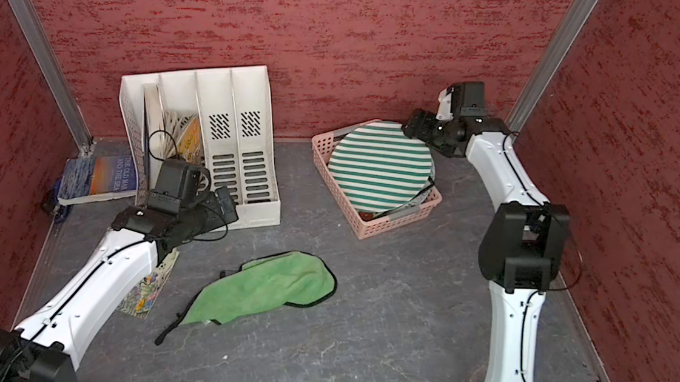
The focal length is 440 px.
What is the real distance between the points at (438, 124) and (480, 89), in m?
0.105
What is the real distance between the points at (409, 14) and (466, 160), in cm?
38.5
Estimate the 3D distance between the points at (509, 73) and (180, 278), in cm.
93.8
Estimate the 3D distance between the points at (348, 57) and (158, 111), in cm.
46.6
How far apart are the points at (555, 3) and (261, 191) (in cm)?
78.4
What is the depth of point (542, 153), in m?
1.105
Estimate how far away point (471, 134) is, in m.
0.772
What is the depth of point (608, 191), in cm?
88.7
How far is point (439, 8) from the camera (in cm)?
96.4
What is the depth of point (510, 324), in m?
0.647
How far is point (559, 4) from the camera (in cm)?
96.3
